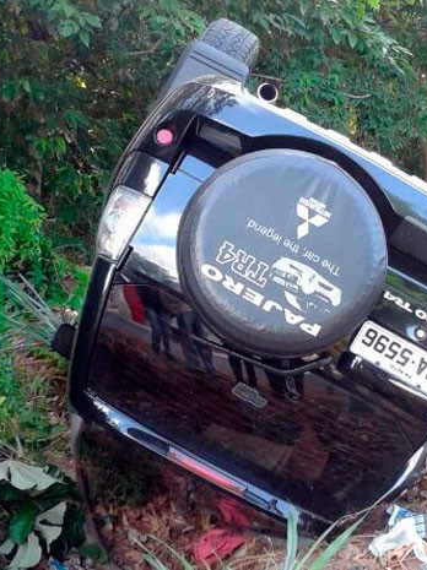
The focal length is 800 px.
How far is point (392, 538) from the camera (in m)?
2.881
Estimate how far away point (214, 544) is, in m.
3.000
